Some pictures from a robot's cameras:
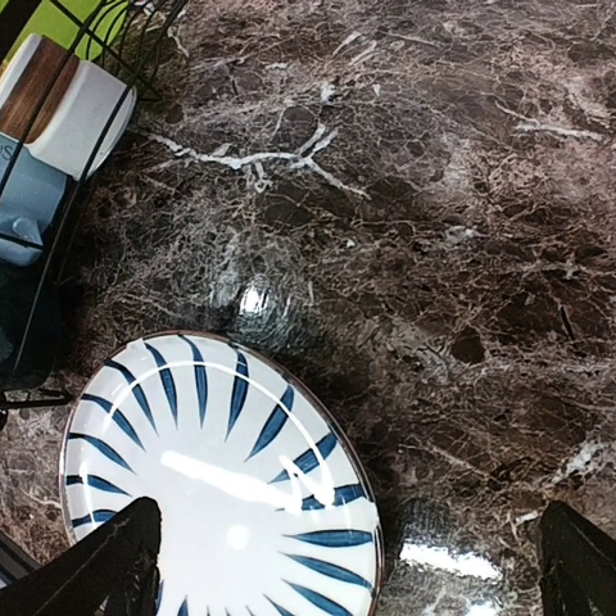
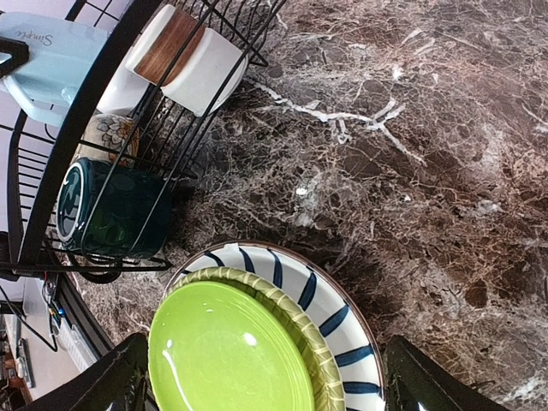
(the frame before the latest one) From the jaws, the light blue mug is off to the left as seen in the photo.
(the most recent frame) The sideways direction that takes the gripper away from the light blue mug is right.
